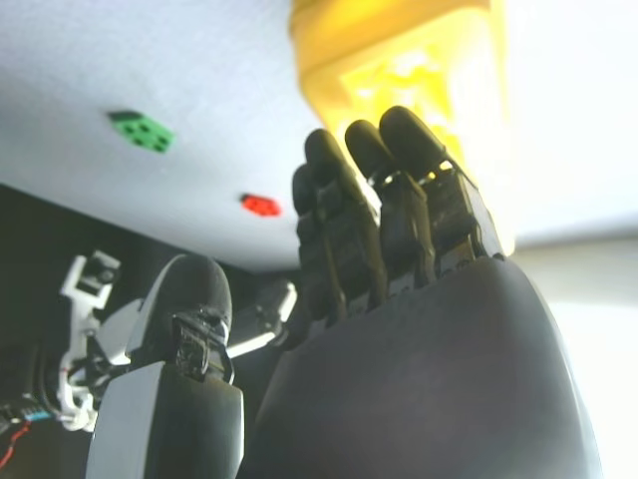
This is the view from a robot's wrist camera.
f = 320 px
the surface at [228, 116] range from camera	10.0 inches
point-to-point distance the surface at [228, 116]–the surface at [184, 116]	1.5 inches
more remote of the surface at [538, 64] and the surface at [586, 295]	the surface at [586, 295]
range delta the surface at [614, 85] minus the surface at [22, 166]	-7.3 inches
